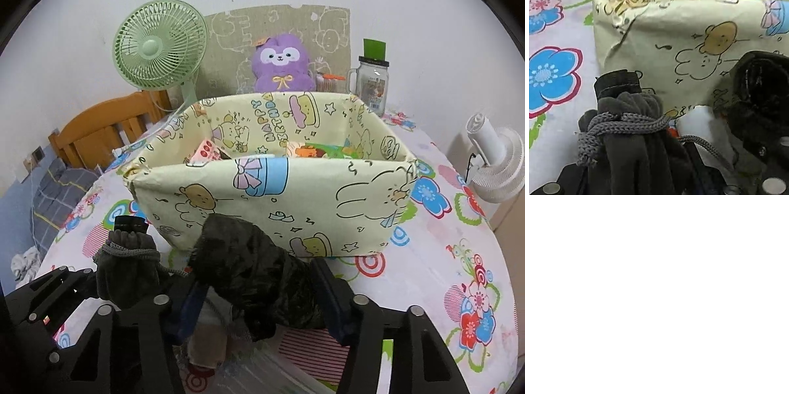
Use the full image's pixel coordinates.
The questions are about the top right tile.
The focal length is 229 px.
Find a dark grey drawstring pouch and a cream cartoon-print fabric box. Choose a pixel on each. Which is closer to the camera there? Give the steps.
Dark grey drawstring pouch: at (633, 162), depth ≈ 7.5 cm
Cream cartoon-print fabric box: at (711, 35), depth ≈ 11.0 cm
Compare the depths: 7.5 < 11.0
Closer: dark grey drawstring pouch
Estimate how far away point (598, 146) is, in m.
0.08
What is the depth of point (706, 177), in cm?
7.9
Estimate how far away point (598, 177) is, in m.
0.08
